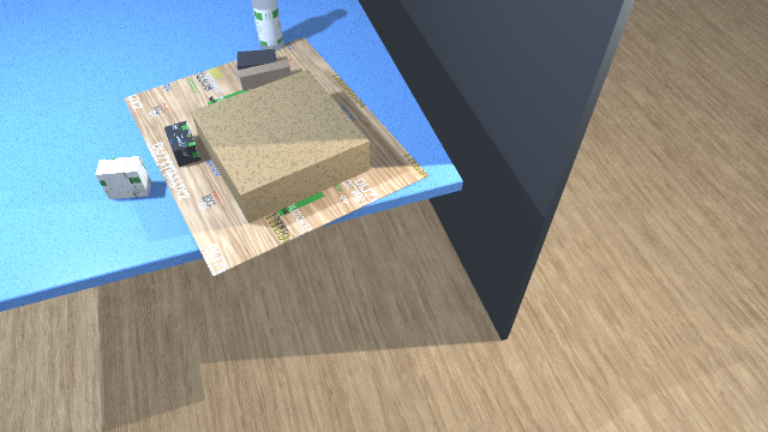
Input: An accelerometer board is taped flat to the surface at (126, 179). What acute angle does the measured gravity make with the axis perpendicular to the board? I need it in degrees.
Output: About 90°.
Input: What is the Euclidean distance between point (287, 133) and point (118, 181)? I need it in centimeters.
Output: About 30.2 centimetres.
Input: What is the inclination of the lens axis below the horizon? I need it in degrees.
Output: About 51°.
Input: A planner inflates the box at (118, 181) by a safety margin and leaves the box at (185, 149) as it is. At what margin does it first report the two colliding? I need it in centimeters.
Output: About 5.4 centimetres.
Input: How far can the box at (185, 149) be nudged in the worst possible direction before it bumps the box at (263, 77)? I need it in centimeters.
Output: About 15.9 centimetres.
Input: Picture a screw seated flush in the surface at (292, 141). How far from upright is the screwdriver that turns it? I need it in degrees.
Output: About 0°.
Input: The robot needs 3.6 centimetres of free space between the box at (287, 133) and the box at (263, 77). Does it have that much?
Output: Yes.
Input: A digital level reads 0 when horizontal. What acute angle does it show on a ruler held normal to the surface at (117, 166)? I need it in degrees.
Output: About 89°.
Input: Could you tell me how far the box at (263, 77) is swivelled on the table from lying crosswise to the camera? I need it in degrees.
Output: About 20°.
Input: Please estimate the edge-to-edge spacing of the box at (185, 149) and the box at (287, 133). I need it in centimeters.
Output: About 1.2 centimetres.
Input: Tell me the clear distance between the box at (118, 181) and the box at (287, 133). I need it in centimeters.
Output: About 11.3 centimetres.
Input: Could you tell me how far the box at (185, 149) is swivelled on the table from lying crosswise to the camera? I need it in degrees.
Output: About 64°.
